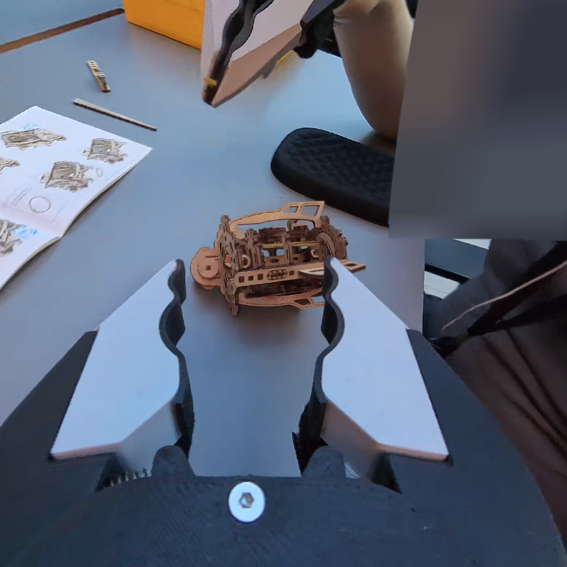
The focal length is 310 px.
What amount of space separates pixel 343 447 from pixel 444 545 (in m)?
0.025

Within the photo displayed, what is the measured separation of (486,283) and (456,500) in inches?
14.11

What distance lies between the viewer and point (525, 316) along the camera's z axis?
280 mm

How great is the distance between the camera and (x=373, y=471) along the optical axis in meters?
0.066

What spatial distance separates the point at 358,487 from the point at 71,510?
0.047 metres

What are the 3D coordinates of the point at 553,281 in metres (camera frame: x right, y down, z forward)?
(0.221, 0.000, 0.281)

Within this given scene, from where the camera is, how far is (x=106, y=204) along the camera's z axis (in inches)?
10.65

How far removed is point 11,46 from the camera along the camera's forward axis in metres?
0.387

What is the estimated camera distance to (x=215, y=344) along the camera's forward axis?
0.720 feet

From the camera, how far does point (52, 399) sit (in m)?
0.066

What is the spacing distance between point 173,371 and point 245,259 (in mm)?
128

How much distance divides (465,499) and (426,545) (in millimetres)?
14

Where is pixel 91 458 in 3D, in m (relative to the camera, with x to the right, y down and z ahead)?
(-0.038, 0.035, 0.056)

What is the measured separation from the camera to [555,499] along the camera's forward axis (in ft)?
0.852

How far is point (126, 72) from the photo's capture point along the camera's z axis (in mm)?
416

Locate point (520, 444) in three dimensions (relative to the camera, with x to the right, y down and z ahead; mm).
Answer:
(195, 136, 277)

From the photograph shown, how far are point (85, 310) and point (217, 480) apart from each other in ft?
0.673

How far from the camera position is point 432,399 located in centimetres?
7.4
